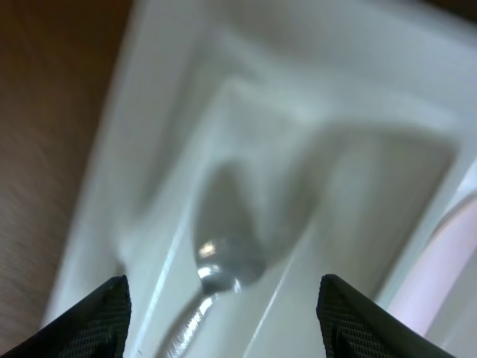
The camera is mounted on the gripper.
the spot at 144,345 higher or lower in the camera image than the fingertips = Lower
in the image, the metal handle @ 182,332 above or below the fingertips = Below
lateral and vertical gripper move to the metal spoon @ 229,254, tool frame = Right: 0.1 inches / down: 0.9 inches
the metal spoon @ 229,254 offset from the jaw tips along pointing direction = 1.8 inches
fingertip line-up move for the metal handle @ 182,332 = Left: 0.8 inches / down: 2.6 inches
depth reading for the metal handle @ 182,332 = 6.2 inches
